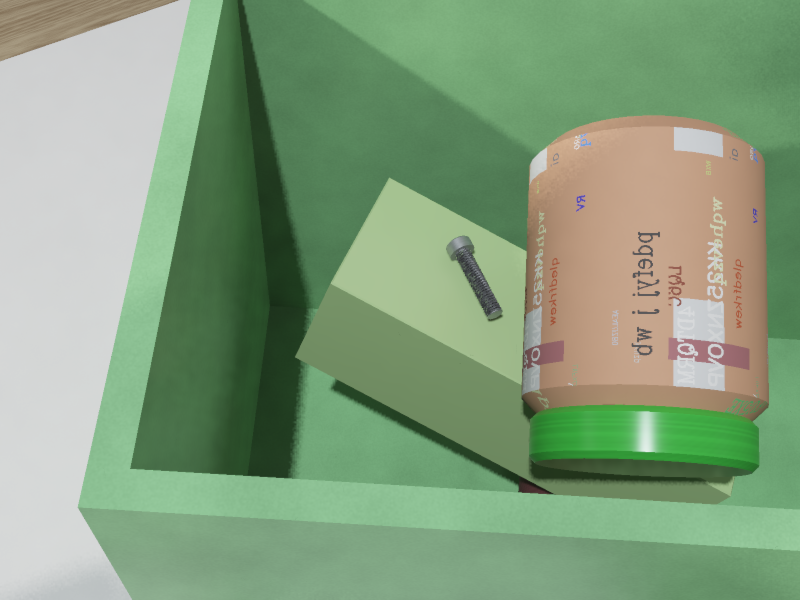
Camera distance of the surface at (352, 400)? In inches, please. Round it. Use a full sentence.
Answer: By my estimate, the surface at (352, 400) is 19 inches from the camera.
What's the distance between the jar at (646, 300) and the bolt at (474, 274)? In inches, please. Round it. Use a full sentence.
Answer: Between the jar at (646, 300) and the bolt at (474, 274), the distance is 3 inches.
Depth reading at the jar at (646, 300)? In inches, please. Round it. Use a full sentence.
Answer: From the viewpoint of this photo, the jar at (646, 300) is 11 inches away.
